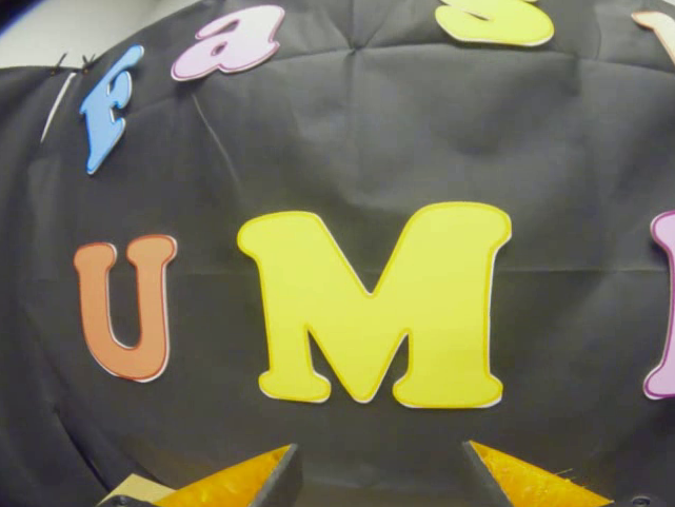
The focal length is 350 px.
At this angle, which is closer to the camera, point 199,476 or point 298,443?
point 298,443

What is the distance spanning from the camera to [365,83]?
0.438 m

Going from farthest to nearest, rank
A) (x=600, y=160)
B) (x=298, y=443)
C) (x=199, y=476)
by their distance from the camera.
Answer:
(x=199, y=476)
(x=298, y=443)
(x=600, y=160)

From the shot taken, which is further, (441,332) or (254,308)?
(254,308)

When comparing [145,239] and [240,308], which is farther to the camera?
[145,239]

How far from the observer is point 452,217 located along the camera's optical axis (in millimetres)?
391

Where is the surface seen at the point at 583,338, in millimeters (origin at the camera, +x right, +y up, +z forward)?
(311, -112, 327)

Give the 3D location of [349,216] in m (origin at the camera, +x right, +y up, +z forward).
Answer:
(0.014, 0.054, 0.428)

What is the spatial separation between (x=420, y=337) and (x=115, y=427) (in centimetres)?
71.7

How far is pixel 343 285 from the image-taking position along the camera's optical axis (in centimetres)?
42.3

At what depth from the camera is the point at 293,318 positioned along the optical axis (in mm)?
440

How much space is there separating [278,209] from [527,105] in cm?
38.4

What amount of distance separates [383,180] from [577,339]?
342 millimetres

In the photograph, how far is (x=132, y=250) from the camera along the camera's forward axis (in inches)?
20.98

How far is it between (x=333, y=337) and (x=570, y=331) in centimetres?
31.1

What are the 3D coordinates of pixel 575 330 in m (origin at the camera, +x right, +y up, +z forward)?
(0.298, -0.100, 0.333)

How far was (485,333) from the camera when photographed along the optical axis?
1.214 ft

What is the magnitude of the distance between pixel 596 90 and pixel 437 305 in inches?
17.71

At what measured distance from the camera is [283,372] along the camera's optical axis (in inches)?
17.38

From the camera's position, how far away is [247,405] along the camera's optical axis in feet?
1.496

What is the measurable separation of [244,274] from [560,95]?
0.545 metres

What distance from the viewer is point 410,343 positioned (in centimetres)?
39.6

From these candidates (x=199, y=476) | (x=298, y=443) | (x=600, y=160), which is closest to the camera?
(x=600, y=160)
